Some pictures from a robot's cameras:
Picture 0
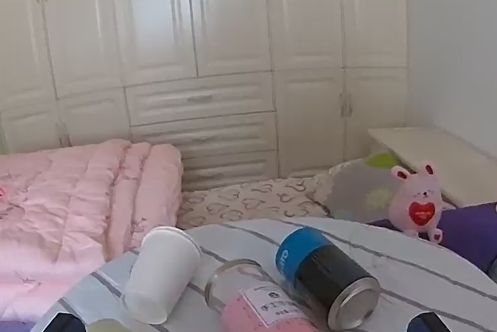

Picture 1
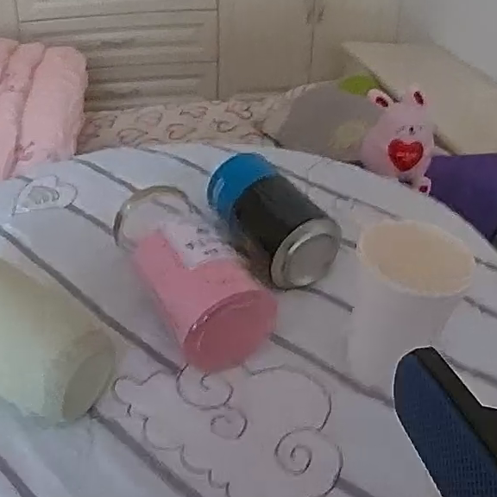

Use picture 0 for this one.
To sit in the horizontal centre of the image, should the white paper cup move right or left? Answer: Right
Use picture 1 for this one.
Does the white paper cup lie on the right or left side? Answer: Right
